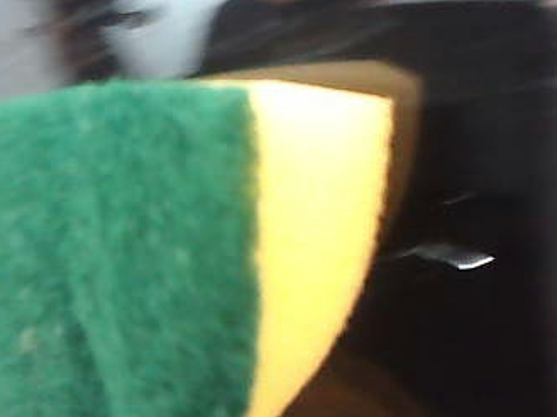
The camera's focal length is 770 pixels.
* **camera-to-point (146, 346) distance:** 8 cm
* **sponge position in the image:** (178, 283)
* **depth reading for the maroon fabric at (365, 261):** not in frame
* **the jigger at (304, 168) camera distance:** not found
